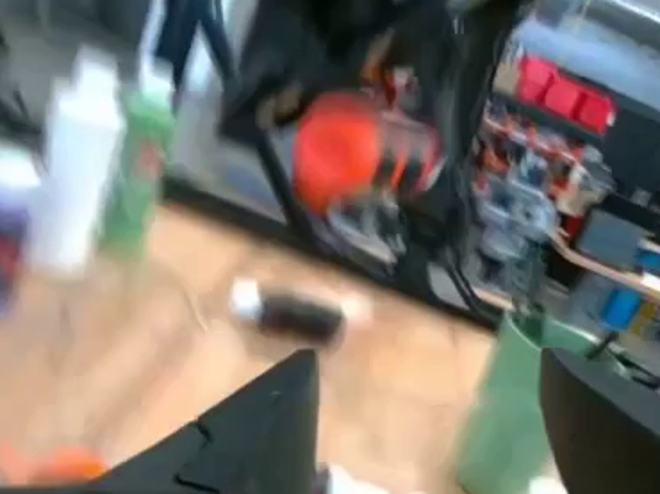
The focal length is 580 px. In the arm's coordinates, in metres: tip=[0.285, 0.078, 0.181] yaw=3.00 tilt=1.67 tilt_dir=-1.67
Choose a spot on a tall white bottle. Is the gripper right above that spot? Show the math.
Tall white bottle: at (86, 116)
Going straight down, the gripper lands: below the picture
Offset right in the picture ≈ -0.219 m
Offset up in the picture ≈ 0.318 m
Picture right, in the arm's axes = (cos(yaw), sin(yaw)) = (cos(3.00), sin(3.00)) = (-0.990, 0.141)
Picture up, in the arm's axes = (-sin(yaw), cos(yaw)) = (-0.141, -0.990)
Move = offset right · picture right + offset up · picture up = -0.219 · (-0.990, 0.141) + 0.318 · (-0.141, -0.990) = (0.172, -0.346) m
Goal = tip + move = (0.285, 0.078) + (0.172, -0.346) = (0.457, -0.268) m
Length of the move = √(0.172² + (-0.346)²) = 0.386 m
Lined up (within 0.02 m)? 0.386 ≥ 0.02, so no
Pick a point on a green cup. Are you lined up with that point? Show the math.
Green cup: at (502, 439)
Going straight down, the gripper lands: below the picture
Offset right in the picture ≈ 0.118 m
Offset up in the picture ≈ 0.240 m
Picture right, in the arm's axes = (cos(yaw), sin(yaw)) = (cos(3.00), sin(3.00)) = (-0.990, 0.141)
Picture up, in the arm's axes = (-sin(yaw), cos(yaw)) = (-0.141, -0.990)
Move = offset right · picture right + offset up · picture up = 0.118 · (-0.990, 0.141) + 0.240 · (-0.141, -0.990) = (-0.151, -0.221) m
Goal = tip + move = (0.285, 0.078) + (-0.151, -0.221) = (0.134, -0.143) m
Length of the move = √((-0.151)² + (-0.221)²) = 0.268 m
Lined up (within 0.02 m)? 0.268 ≥ 0.02, so no
